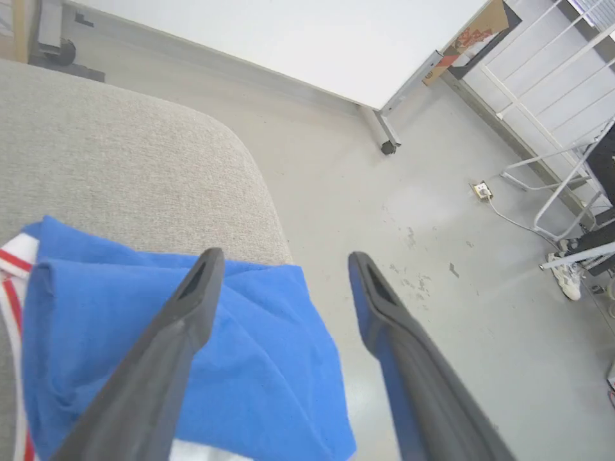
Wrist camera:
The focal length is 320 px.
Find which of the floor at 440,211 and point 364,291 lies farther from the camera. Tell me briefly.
The floor at 440,211 is further away.
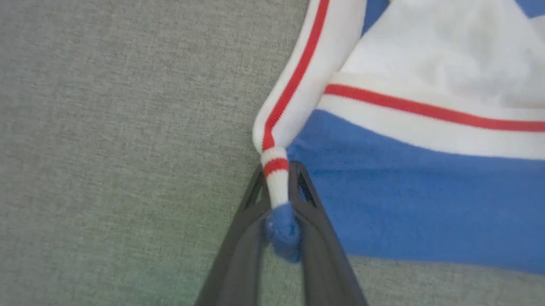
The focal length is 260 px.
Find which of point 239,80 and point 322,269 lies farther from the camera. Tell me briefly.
Point 239,80 is further away.
